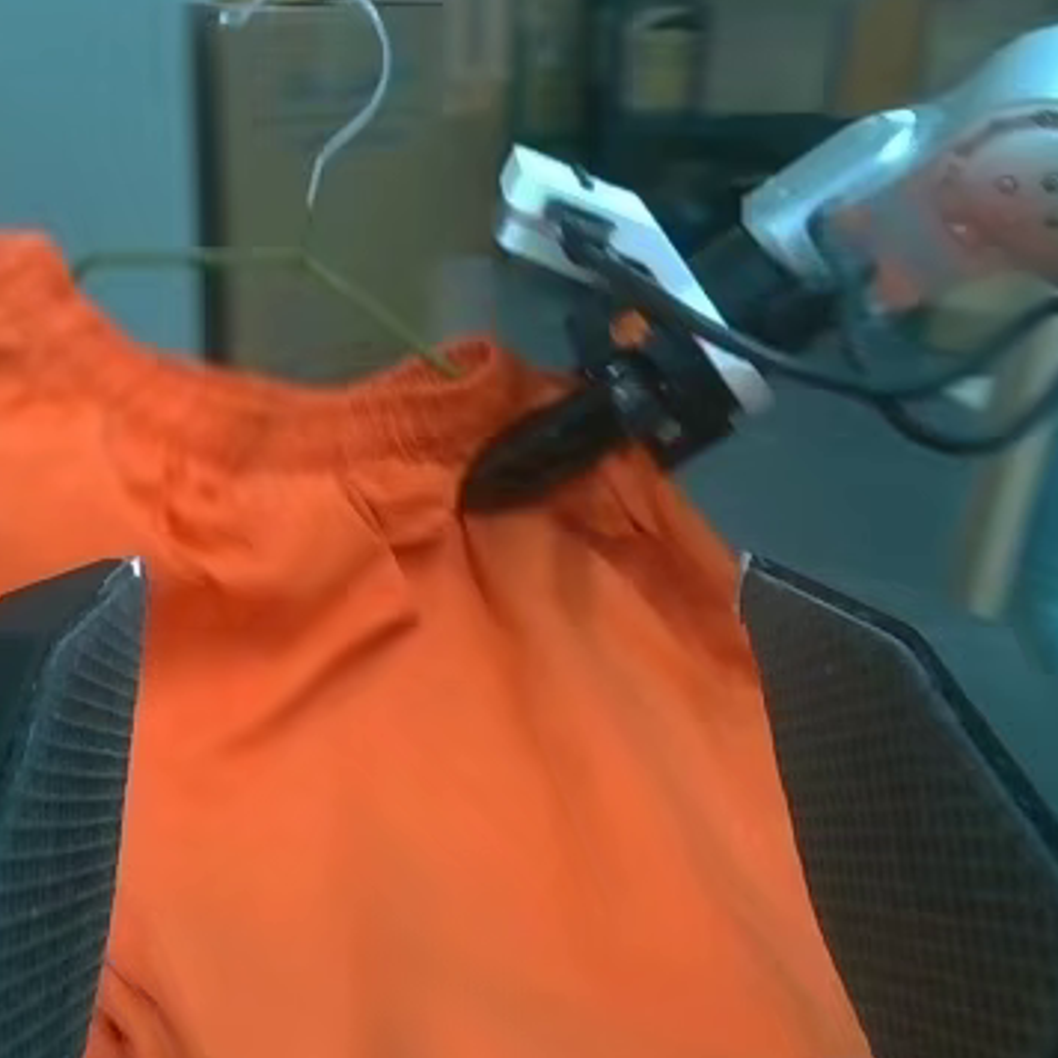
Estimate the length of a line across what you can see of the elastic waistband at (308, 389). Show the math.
Physical size ≈ 16.7 cm
Endpoints: (8, 320), (494, 432)
Size in pixels = √((494 - 8)² + (432 - 320)²) = 499 px
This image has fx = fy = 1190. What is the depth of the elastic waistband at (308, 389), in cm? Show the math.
Distance from the camera = focal length × physical size / size in pixels = 1190 × 16.7 / 499 = 39.8 cm
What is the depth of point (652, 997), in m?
0.29
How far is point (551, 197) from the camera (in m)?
0.36
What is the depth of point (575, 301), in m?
0.37
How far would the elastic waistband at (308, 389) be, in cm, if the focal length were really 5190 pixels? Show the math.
Distance from the camera = focal length × physical size / size in pixels = 5190 × 16.7 / 499 = 173.7 cm
